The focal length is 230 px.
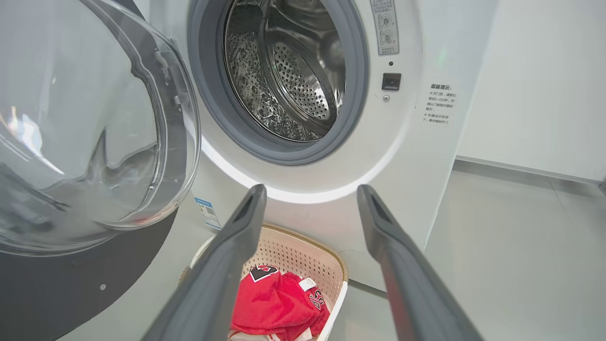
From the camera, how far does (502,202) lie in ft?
2.387

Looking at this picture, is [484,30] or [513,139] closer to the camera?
[484,30]

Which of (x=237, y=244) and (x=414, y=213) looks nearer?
(x=237, y=244)

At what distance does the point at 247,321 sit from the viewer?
378 millimetres

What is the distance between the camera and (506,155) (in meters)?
0.766

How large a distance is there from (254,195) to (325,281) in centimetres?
42.5

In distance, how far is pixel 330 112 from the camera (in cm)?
72.5

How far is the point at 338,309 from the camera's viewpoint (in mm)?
350

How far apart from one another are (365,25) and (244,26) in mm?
429

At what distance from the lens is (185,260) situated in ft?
2.015

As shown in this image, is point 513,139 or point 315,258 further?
point 513,139

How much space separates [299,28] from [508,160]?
2.646ft

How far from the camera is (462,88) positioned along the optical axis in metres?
0.242

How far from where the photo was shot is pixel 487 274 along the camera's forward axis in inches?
20.92

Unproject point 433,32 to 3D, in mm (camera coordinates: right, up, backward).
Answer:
(132, 158, -227)

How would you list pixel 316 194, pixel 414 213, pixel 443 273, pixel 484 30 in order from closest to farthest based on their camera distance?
1. pixel 484 30
2. pixel 414 213
3. pixel 316 194
4. pixel 443 273

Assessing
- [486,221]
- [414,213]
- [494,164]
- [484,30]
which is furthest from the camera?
[494,164]

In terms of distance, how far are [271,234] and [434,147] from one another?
0.357m

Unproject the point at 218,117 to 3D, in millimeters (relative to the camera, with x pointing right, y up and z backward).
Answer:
(-160, 138, -444)

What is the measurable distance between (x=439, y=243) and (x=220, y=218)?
58.7 cm

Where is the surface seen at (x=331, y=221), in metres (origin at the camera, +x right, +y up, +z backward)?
(0.053, -0.061, -0.434)

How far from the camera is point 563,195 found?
0.731 m
